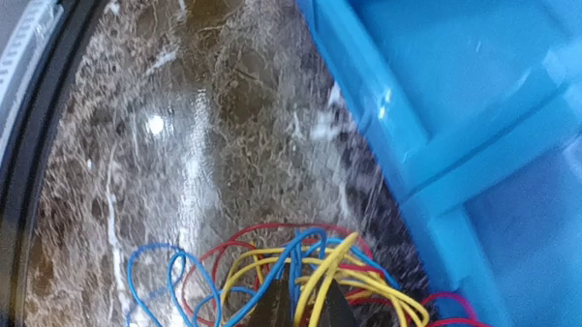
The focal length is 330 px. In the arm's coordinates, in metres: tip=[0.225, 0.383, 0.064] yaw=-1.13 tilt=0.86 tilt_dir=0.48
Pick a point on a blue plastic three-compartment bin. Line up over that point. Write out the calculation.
Blue plastic three-compartment bin: at (461, 11)
Going straight down, the gripper lands at: (309, 280)
Offset right in the picture ≈ 0.117 m
Offset up in the picture ≈ 0.176 m
Picture right, in the arm's axes = (cos(yaw), sin(yaw)) = (cos(-1.13), sin(-1.13)) = (0.427, -0.904)
Picture up, in the arm's axes = (-sin(yaw), cos(yaw)) = (0.904, 0.427)
Move = offset right × picture right + offset up × picture up = 0.117 × (0.427, -0.904) + 0.176 × (0.904, 0.427) = (0.209, -0.031) m
Target = tip + move = (0.225, 0.383) + (0.209, -0.031) = (0.434, 0.352) m
Distance to move = √(0.209² + (-0.031)²) = 0.211 m
Lined up to begin with (within 0.02 m)? 0.211 ≥ 0.02, so no
